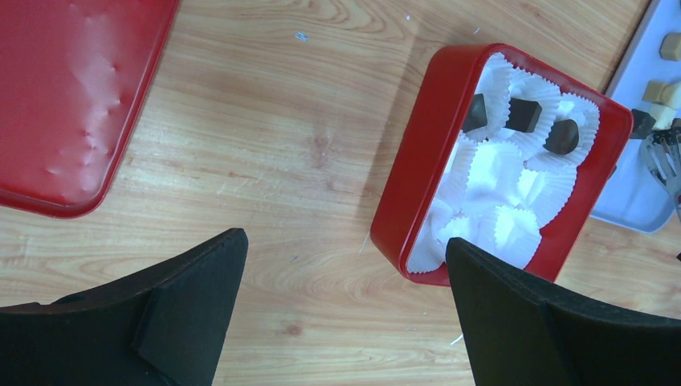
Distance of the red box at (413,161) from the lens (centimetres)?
The depth is 26.9 centimetres.
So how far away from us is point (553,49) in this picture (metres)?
Depth: 0.313 metres.
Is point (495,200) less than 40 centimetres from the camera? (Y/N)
Y
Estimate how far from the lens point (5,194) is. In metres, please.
Point (5,194) sits about 0.205 metres away.
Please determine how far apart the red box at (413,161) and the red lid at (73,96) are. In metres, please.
0.225 metres
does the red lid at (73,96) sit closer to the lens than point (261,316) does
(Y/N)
Y
